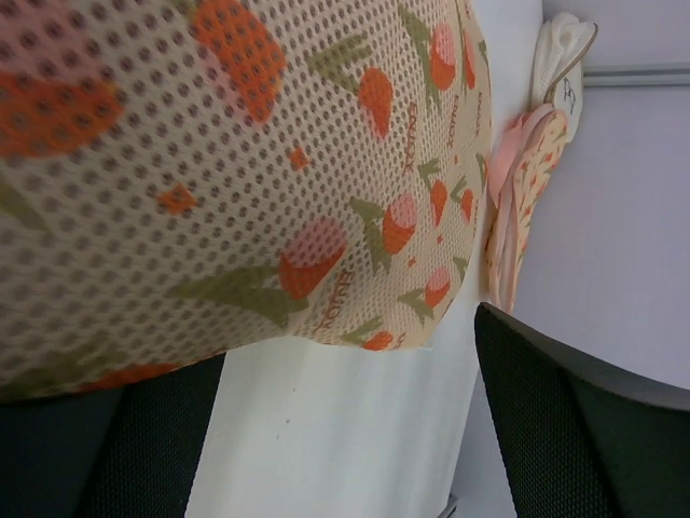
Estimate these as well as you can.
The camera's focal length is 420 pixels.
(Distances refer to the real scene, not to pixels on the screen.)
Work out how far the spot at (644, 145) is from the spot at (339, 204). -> 74.1 cm
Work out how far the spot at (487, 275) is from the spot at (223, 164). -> 47.3 cm
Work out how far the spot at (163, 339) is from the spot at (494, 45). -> 42.8 cm
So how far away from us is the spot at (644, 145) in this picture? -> 66.3 cm
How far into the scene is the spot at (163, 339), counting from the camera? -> 8.2 cm
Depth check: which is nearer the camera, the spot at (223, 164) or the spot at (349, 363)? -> the spot at (223, 164)
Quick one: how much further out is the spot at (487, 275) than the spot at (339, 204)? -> 39.7 cm
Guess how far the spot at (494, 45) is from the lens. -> 40.3 cm
